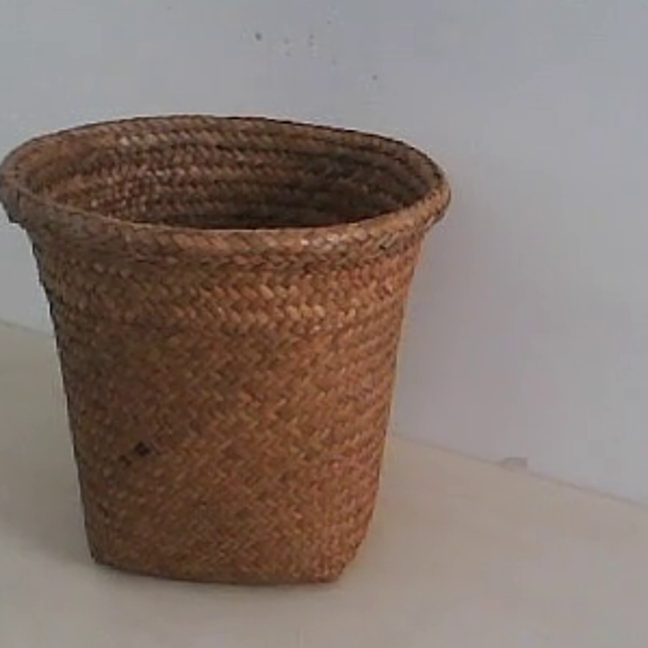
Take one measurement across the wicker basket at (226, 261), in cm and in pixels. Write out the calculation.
Real size ≈ 30.9 cm
Edge pixels: (221, 118), (221, 579)
Size in pixels = 579 − 118 = 461 px
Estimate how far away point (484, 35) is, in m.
0.651
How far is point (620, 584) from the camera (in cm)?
68.3
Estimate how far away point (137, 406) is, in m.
0.589
